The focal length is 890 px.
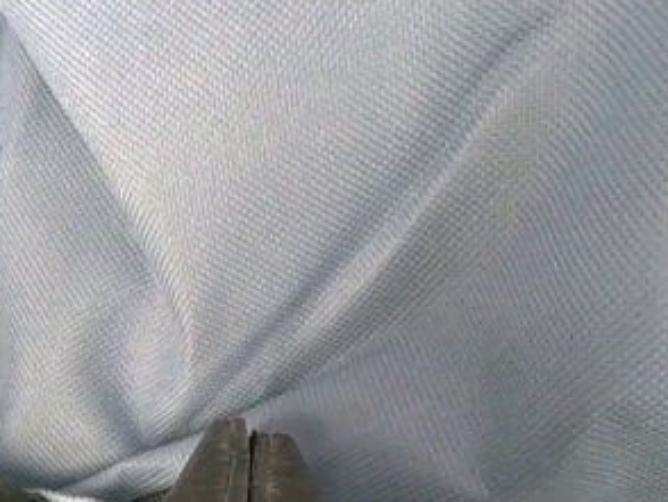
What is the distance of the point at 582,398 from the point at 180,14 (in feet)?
0.324

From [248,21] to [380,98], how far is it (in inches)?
1.12

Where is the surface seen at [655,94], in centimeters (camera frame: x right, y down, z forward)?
(5.0, -2.4, 14.5)

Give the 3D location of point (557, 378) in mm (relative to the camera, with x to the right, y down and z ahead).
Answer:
(39, 22, 157)

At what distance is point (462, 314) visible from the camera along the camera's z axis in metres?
0.158

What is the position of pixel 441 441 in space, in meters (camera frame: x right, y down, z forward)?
(0.019, 0.035, 0.161)

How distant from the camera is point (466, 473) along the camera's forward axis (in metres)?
0.161

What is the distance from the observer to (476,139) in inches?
5.89

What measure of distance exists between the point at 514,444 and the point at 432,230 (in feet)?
0.137

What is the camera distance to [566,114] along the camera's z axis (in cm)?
14.7

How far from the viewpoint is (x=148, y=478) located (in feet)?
0.546

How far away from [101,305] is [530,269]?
8.3 centimetres

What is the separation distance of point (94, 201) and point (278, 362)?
0.168ft

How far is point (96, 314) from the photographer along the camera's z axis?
17.5cm

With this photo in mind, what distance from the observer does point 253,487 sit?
4.51 inches

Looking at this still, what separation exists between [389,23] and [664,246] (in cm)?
5.7

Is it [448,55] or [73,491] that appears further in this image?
[73,491]

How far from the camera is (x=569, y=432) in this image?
0.159m

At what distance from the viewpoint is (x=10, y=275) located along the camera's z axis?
178 mm
